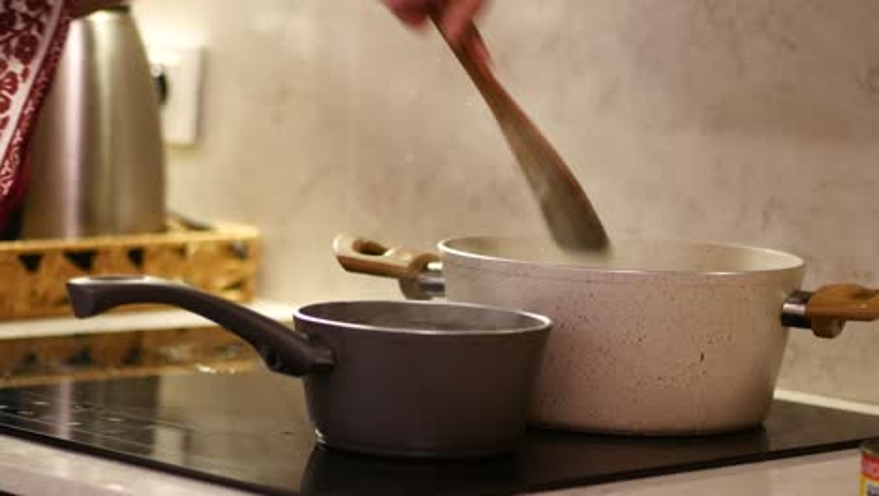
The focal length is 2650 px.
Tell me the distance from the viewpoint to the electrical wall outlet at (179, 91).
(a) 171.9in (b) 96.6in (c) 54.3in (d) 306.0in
b
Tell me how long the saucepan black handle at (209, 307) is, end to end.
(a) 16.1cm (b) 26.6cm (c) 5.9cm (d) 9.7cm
a
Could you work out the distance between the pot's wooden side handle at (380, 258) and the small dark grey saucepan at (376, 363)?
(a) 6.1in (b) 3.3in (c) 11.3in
c
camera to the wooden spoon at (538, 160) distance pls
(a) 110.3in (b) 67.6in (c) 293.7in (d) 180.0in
b
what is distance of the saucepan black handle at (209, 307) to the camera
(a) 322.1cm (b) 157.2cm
b
